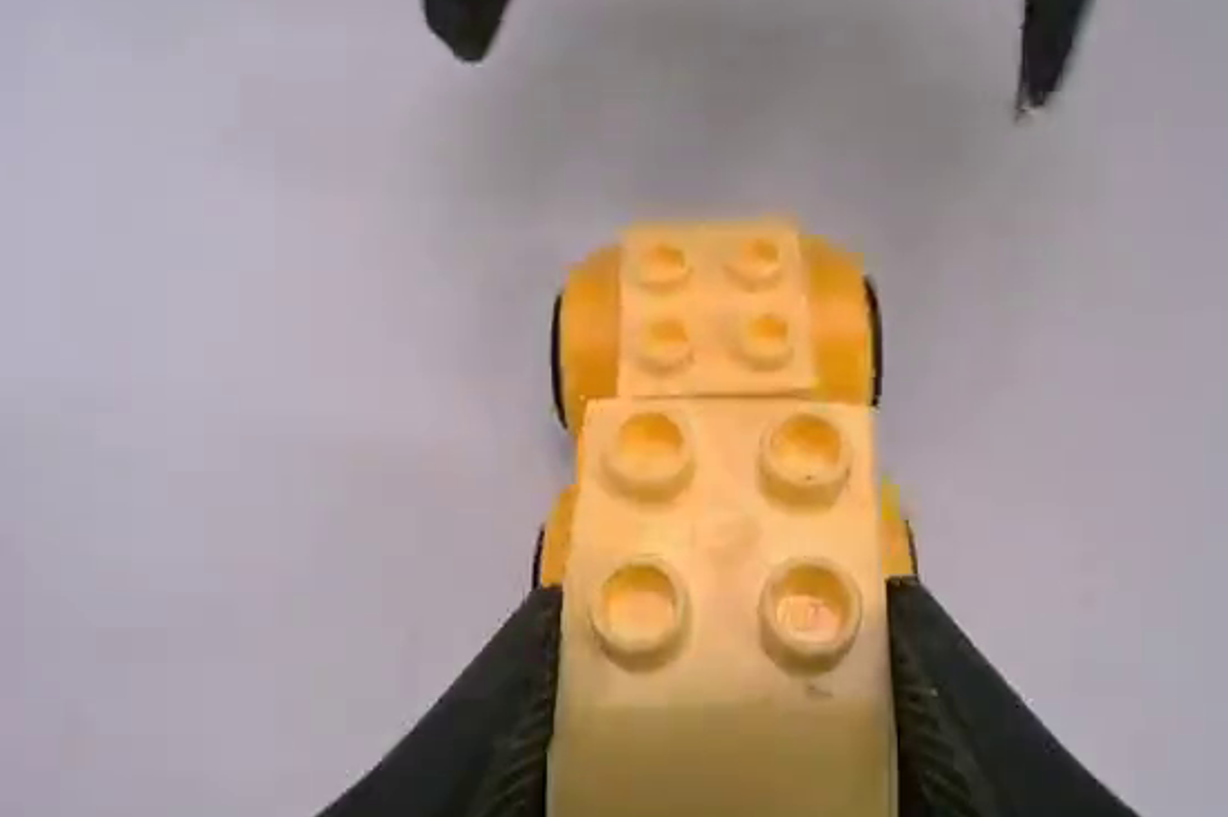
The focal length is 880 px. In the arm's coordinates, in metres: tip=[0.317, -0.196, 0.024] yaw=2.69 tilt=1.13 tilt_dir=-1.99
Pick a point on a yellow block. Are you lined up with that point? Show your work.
Yellow block: pixel (720, 719)
Spot straight below the gripper: (726, 630)
Gap right in the image ≈ 0.000 m
Gap up in the image ≈ -0.011 m
Image right, in the arm's axes = (cos(yaw), sin(yaw)) = (cos(2.69), sin(2.69)) = (-0.900, 0.436)
Image up, in the arm's axes = (-sin(yaw), cos(yaw)) = (-0.436, -0.900)
Move = gap right * image right + gap up * image up = 0.000 * (-0.900, 0.436) + (-0.011) * (-0.436, -0.900) = (0.005, 0.010) m
Target = tip + move = (0.317, -0.196) + (0.005, 0.010) = (0.322, -0.186) m
Distance to move = sqrt(0.005^2 + 0.010^2) = 0.011 m
Lined up (within 0.02 m)? 0.011 < 0.02, so yes
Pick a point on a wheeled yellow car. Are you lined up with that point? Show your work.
Wheeled yellow car: pixel (840, 318)
Spot straight below the gripper: (726, 630)
Gap right in the image ≈ 0.017 m
Gap up in the image ≈ 0.049 m
Image right, in the arm's axes = (cos(yaw), sin(yaw)) = (cos(2.69), sin(2.69)) = (-0.900, 0.436)
Image up, in the arm's axes = (-sin(yaw), cos(yaw)) = (-0.436, -0.900)
Move = gap right * image right + gap up * image up = 0.017 * (-0.900, 0.436) + 0.049 * (-0.436, -0.900) = (-0.037, -0.037) m
Target = tip + move = (0.317, -0.196) + (-0.037, -0.037) = (0.280, -0.233) m
Distance to move = sqrt((-0.037)^2 + (-0.037)^2) = 0.052 m
Lined up (within 0.02 m)? 0.052 >= 0.02, so no
